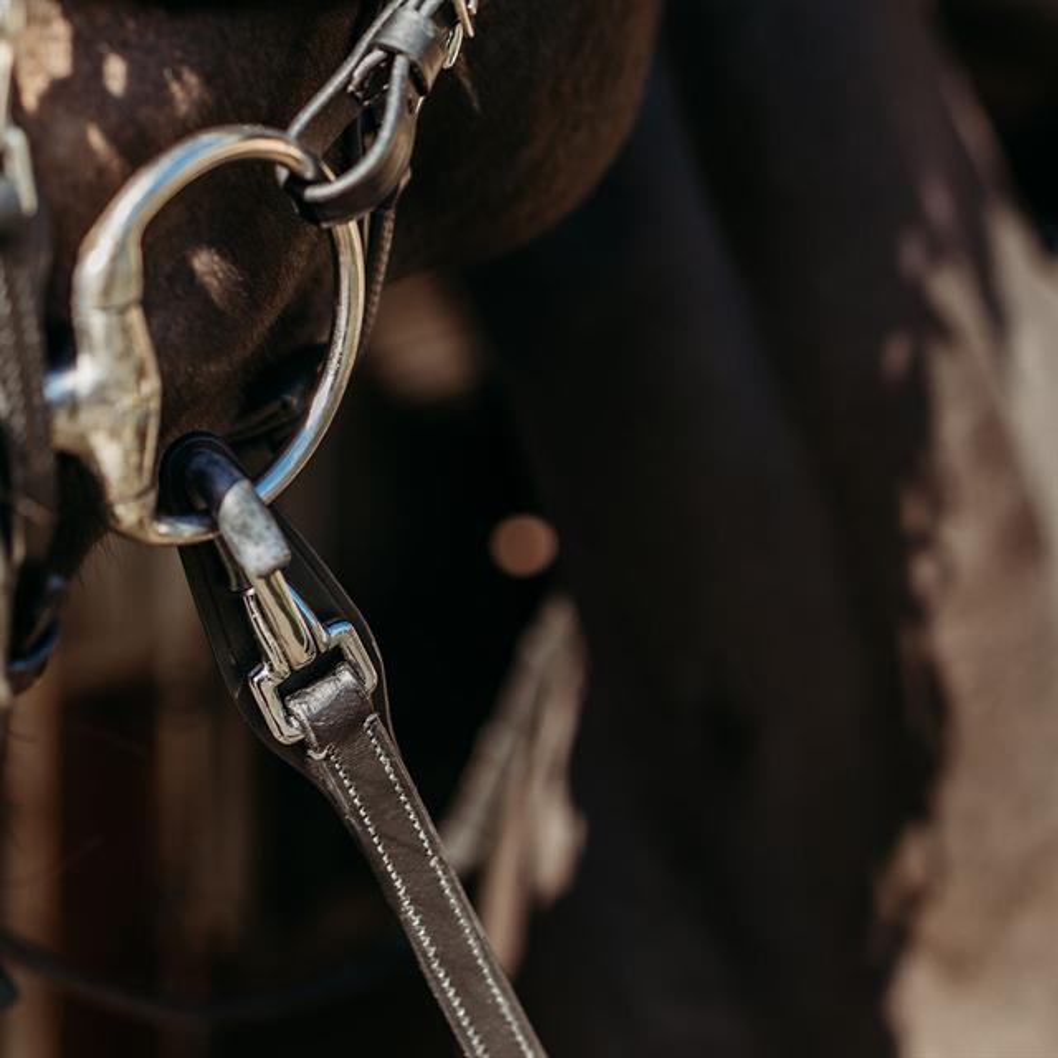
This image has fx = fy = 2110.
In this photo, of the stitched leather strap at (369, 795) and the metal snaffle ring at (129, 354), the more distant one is the stitched leather strap.
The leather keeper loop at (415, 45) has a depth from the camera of 42.3 centimetres.
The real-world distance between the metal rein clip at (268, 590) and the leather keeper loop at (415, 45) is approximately 11.3 centimetres.
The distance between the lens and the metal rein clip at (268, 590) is 41.7 centimetres.
